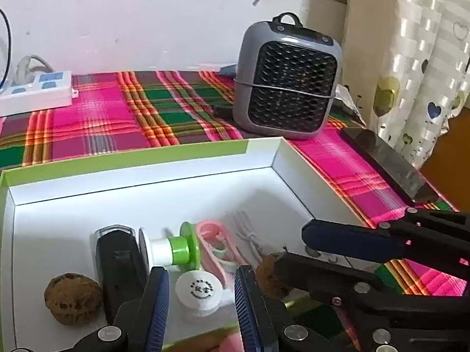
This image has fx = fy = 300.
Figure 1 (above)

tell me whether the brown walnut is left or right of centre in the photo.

Left.

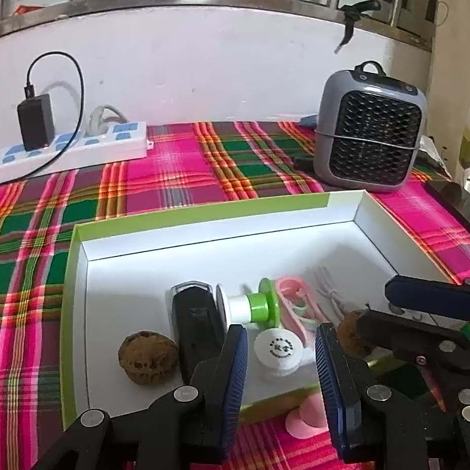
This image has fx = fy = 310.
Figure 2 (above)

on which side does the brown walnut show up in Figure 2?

Left.

